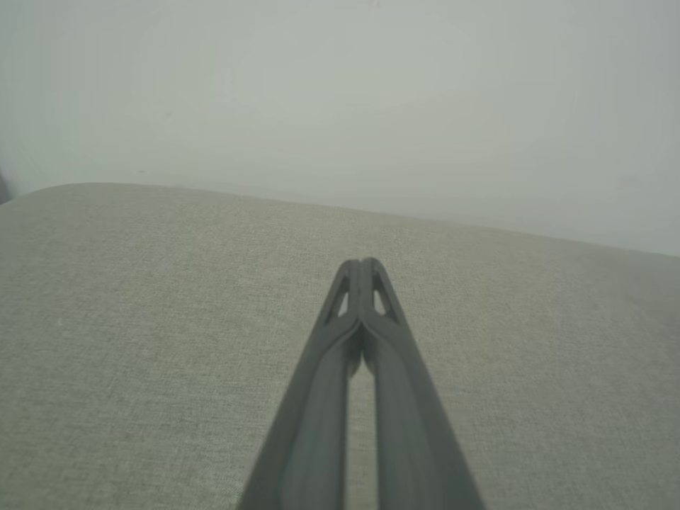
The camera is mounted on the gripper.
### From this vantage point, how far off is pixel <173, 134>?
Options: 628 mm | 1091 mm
628 mm

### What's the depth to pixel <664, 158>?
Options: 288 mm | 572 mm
572 mm

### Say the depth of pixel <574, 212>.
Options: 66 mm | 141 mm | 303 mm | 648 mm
648 mm

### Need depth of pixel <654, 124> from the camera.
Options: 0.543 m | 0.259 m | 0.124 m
0.543 m

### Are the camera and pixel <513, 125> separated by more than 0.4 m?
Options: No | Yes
Yes

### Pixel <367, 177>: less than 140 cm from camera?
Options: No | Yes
Yes

